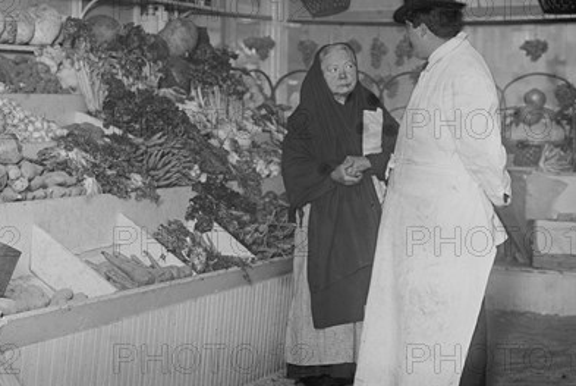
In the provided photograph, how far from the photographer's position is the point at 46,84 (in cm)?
694

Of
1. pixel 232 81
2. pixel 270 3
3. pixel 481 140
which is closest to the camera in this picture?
pixel 481 140

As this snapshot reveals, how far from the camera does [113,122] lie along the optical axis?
23.1ft

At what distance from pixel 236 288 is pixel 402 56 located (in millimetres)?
4440

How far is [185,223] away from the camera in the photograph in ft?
22.2

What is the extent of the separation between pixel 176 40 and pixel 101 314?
11.0 ft

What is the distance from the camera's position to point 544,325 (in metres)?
8.70

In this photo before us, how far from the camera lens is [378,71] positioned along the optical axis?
10.6 meters

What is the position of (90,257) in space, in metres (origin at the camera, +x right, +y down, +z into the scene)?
(-0.97, 0.32, 6.04)

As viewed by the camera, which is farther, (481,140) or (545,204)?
(545,204)

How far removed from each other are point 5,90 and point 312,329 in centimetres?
209

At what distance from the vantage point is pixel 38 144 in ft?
20.9

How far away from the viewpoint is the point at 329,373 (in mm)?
6503

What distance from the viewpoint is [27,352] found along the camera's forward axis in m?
4.82

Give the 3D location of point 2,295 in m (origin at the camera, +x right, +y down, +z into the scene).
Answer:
(-1.21, 0.43, 5.19)

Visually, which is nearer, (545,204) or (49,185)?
(49,185)

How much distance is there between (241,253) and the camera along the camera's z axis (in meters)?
6.72

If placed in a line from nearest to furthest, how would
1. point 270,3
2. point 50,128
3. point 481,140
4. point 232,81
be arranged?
point 481,140, point 50,128, point 232,81, point 270,3

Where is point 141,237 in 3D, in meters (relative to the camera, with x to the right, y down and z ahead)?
(-0.75, 0.22, 6.29)

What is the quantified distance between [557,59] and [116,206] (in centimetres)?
501

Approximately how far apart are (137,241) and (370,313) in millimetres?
1271

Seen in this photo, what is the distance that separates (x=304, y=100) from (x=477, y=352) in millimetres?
1648

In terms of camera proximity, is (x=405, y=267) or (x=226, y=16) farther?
(x=226, y=16)
